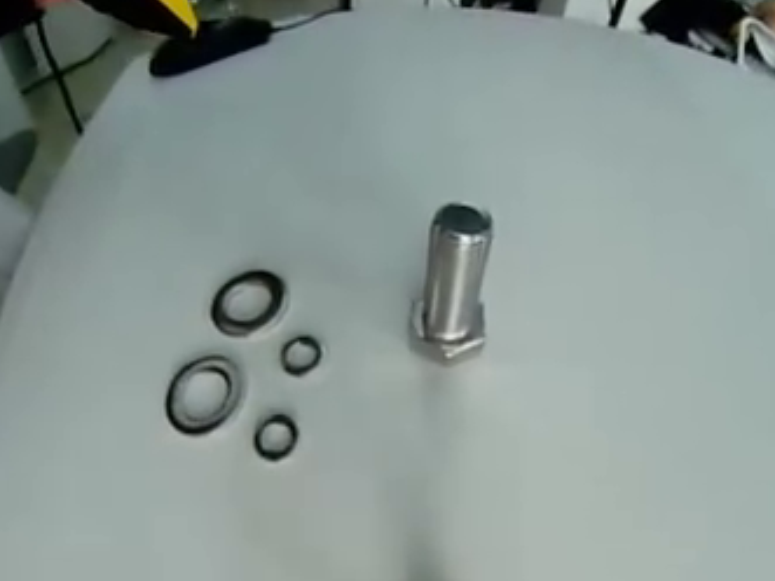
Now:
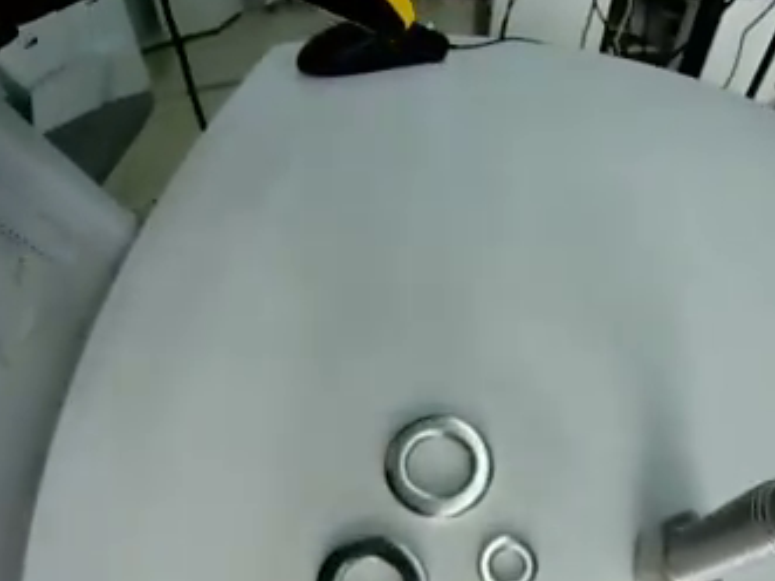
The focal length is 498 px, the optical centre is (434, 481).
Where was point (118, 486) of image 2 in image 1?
[30, 388]
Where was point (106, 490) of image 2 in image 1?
[22, 395]
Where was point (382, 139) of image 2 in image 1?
[216, 111]
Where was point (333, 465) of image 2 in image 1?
[177, 326]
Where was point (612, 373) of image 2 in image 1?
[387, 224]
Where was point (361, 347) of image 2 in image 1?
[196, 249]
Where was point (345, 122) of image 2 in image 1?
[188, 106]
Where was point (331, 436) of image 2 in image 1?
[176, 309]
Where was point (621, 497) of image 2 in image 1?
[397, 302]
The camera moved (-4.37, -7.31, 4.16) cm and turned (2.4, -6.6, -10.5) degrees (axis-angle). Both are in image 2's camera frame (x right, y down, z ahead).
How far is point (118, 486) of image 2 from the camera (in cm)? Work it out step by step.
In image 1: (30, 388)
Lens distortion: too large to triangulate
Estimated depth ≈ 16.5 cm
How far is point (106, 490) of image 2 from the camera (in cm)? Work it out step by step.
In image 1: (22, 395)
Lens distortion: too large to triangulate
Estimated depth ≈ 16.4 cm
